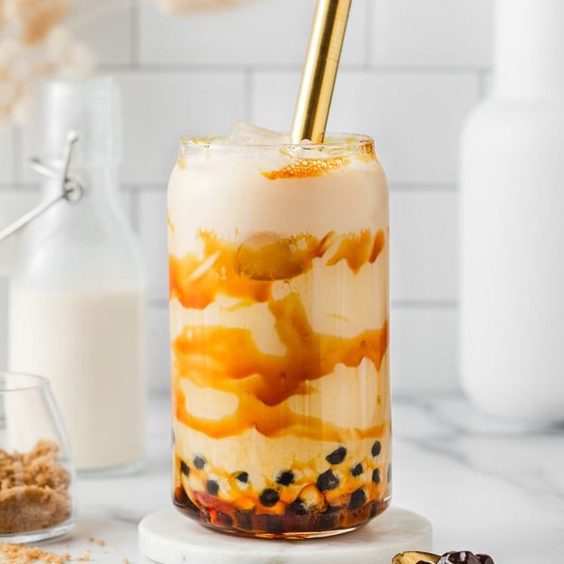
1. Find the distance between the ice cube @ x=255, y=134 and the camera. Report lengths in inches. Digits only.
28.2
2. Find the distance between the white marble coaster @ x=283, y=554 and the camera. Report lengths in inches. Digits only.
27.5
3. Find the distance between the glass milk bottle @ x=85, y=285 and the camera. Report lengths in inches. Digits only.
33.6
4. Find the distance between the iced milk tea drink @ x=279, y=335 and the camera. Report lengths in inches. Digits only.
27.4
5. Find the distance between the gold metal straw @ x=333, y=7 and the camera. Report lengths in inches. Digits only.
27.5
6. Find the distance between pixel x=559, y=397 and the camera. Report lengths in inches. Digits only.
36.9
